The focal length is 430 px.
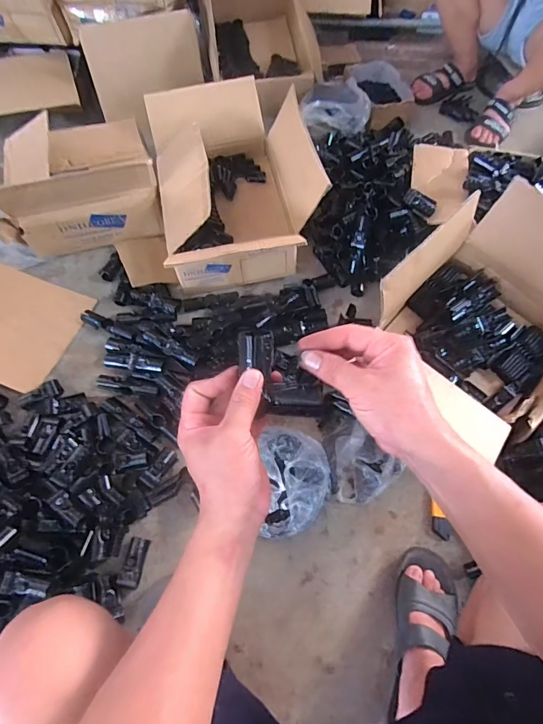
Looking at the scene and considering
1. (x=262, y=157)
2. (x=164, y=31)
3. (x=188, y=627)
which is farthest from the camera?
(x=164, y=31)

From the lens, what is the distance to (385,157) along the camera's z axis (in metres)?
1.097

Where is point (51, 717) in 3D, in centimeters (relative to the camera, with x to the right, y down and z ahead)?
(-15.5, 25.0, 30.3)

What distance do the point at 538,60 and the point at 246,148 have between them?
0.853 meters

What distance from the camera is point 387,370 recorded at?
358mm

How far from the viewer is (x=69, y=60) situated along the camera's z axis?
1.306 m

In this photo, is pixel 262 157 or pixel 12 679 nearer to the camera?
pixel 12 679

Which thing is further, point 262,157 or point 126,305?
point 262,157

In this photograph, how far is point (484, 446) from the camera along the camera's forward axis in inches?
30.77

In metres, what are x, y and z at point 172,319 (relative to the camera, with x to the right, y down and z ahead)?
(-0.218, -0.094, 0.955)

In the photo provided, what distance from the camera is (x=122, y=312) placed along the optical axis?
0.964 meters

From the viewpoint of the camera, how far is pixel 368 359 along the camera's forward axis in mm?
382

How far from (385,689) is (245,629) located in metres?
0.247

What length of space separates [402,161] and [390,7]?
3.248ft

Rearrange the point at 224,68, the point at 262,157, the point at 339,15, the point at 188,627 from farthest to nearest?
1. the point at 339,15
2. the point at 224,68
3. the point at 262,157
4. the point at 188,627

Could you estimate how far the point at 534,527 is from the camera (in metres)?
0.325

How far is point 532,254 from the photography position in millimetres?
874

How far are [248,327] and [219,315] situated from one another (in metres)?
0.077

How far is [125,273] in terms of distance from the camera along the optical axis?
3.252 ft

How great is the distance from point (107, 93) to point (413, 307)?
105.5 cm

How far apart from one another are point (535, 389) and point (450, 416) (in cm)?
19.1

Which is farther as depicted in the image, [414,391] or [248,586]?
[248,586]

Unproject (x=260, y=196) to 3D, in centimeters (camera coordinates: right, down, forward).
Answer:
(-2.7, -39.8, 103.7)
